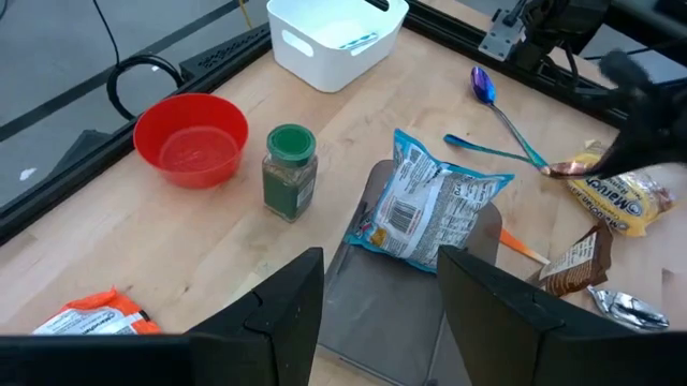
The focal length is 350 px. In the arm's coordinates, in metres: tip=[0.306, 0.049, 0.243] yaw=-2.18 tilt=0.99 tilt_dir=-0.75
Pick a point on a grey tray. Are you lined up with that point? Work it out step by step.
Grey tray: at (384, 331)
Going straight down, the gripper lands at: (302, 378)
Offset right in the picture ≈ 0.076 m
Offset up in the picture ≈ 0.042 m
Picture right, in the arm's axes = (cos(yaw), sin(yaw)) = (cos(-2.18), sin(-2.18)) = (-0.572, -0.820)
Picture up, in the arm's axes = (-sin(yaw), cos(yaw)) = (0.820, -0.572)
Move = offset right × picture right + offset up × picture up = 0.076 × (-0.572, -0.820) + 0.042 × (0.820, -0.572) = (-0.009, -0.086) m
Goal = tip + move = (0.306, 0.049) + (-0.009, -0.086) = (0.297, -0.037) m
Length of the move = √((-0.009)² + (-0.086)²) = 0.086 m
Lined up (within 0.02 m)? 0.086 ≥ 0.02, so no
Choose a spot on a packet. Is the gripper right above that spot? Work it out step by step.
Packet: at (421, 219)
Going straight down, the gripper lands at: (302, 378)
Offset right in the picture ≈ 0.094 m
Offset up in the picture ≈ 0.124 m
Picture right, in the arm's axes = (cos(yaw), sin(yaw)) = (cos(-2.18), sin(-2.18)) = (-0.572, -0.820)
Picture up, in the arm's axes = (-sin(yaw), cos(yaw)) = (0.820, -0.572)
Move = offset right × picture right + offset up × picture up = 0.094 × (-0.572, -0.820) + 0.124 × (0.820, -0.572) = (0.048, -0.148) m
Goal = tip + move = (0.306, 0.049) + (0.048, -0.148) = (0.354, -0.099) m
Length of the move = √(0.048² + (-0.148)²) = 0.156 m
Lined up (within 0.02 m)? 0.156 ≥ 0.02, so no
